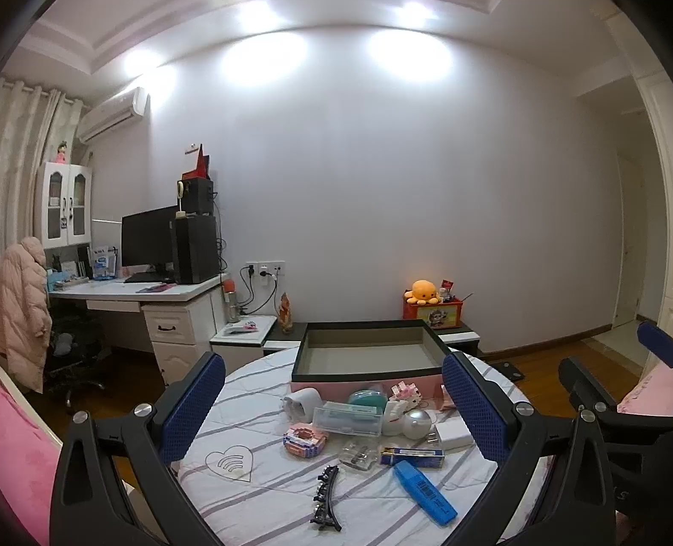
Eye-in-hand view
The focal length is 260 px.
depth of the striped cloth at column 261, row 491 206 mm
What distance separates the monitor at column 147, row 244 from the camera? 1372 mm
Does the blue highlighter at column 425, row 491 fall at a range of less than 100 mm from the camera? Yes or no? No
